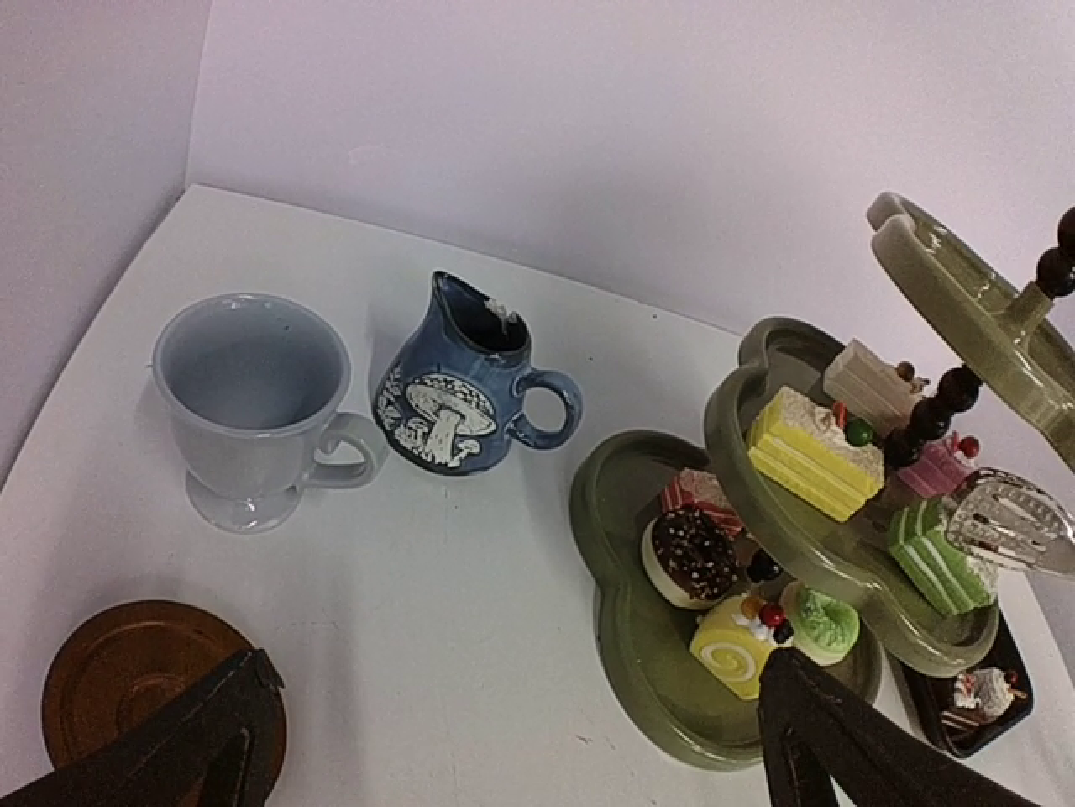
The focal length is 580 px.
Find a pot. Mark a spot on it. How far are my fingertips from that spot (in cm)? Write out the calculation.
Where the fingertips would meet: at (519, 689), depth: about 9.3 cm
Pot: at (462, 394), depth: about 31.7 cm
Forward = object depth - fingertip depth = 31.7 - 9.3 = 22.4 cm
Right of the fingertips: about -3.2 cm
Down from the fingertips: about -5.2 cm
Distance = sqrt(forward^2 + right^2 + down^2) = sqrt(22.4^2 + (-3.2)^2 + (-5.2)^2) = 23.2 cm
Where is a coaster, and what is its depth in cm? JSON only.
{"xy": [145, 681], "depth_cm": 18.7}
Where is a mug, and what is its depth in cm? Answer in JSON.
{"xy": [252, 404], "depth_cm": 26.8}
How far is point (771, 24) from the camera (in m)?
0.419
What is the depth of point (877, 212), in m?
0.238
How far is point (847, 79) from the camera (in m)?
0.455
